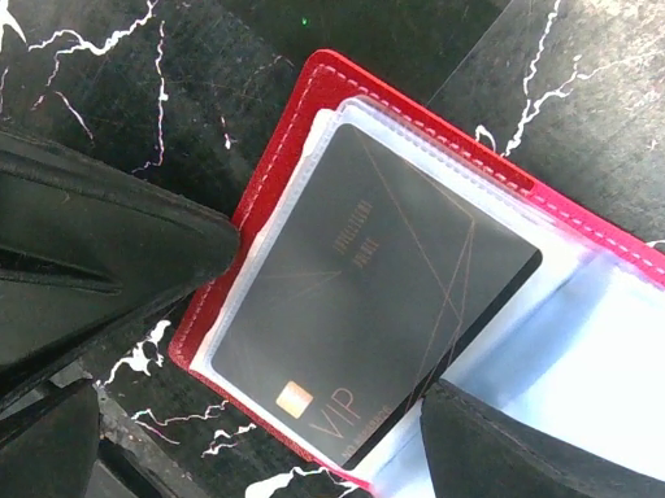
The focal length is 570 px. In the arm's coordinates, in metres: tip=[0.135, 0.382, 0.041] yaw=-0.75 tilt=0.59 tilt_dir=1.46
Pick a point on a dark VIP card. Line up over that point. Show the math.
Dark VIP card: pixel (392, 269)
Spot straight below the gripper: (276, 365)
Gap right in the image ~ 0.029 m
Gap up in the image ~ 0.033 m
Image right, in the arm's axes = (cos(yaw), sin(yaw)) = (cos(-0.75), sin(-0.75)) = (0.732, -0.682)
Image up, in the arm's axes = (-sin(yaw), cos(yaw)) = (0.682, 0.732)
Move = gap right * image right + gap up * image up = 0.029 * (0.732, -0.682) + 0.033 * (0.682, 0.732) = (0.044, 0.004) m
Target = tip + move = (0.135, 0.382) + (0.044, 0.004) = (0.179, 0.386) m
Distance to move = sqrt(0.044**2 + 0.004**2) = 0.044 m
Already lined up (within 0.02 m)? 0.044 >= 0.02, so no
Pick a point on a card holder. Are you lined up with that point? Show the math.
Card holder: pixel (618, 355)
Spot straight below the gripper: (276, 365)
Gap right in the image ~ 0.083 m
Gap up in the image ~ 0.016 m
Image right, in the arm's axes = (cos(yaw), sin(yaw)) = (cos(-0.75), sin(-0.75)) = (0.732, -0.682)
Image up, in the arm's axes = (-sin(yaw), cos(yaw)) = (0.682, 0.732)
Move = gap right * image right + gap up * image up = 0.083 * (0.732, -0.682) + 0.016 * (0.682, 0.732) = (0.072, -0.045) m
Target = tip + move = (0.135, 0.382) + (0.072, -0.045) = (0.207, 0.337) m
Distance to move = sqrt(0.072**2 + (-0.045)**2) = 0.085 m
Lined up (within 0.02 m)? 0.085 >= 0.02, so no
